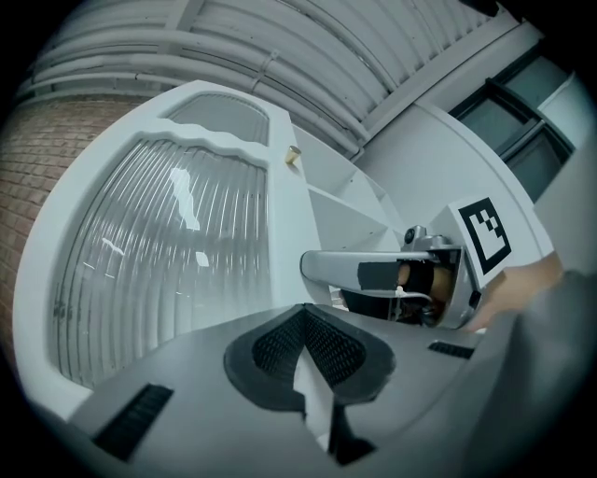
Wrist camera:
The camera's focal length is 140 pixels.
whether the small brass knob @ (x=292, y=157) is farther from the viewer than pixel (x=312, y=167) No
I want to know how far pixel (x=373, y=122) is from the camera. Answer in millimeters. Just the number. 1043
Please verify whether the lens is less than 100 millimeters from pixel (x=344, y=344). Yes
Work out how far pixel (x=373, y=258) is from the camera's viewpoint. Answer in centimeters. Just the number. 9.0
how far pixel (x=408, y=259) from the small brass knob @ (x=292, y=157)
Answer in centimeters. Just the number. 18.7
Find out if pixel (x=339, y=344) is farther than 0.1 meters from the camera No
